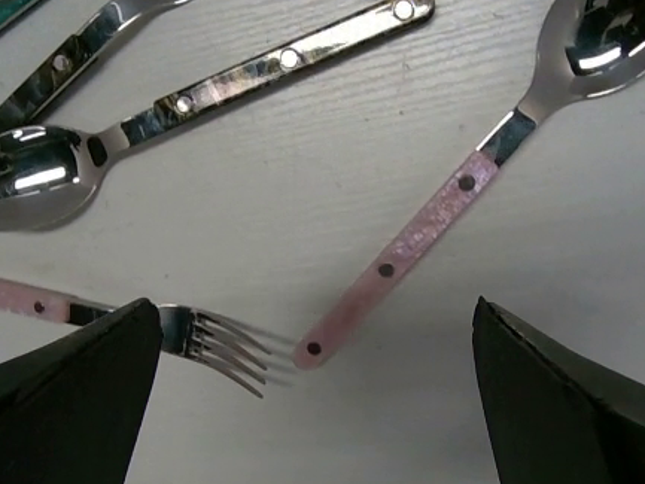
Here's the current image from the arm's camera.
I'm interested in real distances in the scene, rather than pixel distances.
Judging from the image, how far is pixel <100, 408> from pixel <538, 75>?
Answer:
182 mm
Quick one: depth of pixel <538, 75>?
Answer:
211 mm
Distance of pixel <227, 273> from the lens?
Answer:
255 mm
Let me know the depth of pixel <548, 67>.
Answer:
206 mm
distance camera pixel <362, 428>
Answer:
255 mm
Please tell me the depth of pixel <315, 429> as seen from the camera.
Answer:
259 mm
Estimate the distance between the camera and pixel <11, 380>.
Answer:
93 mm
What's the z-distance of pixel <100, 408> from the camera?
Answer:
114 mm
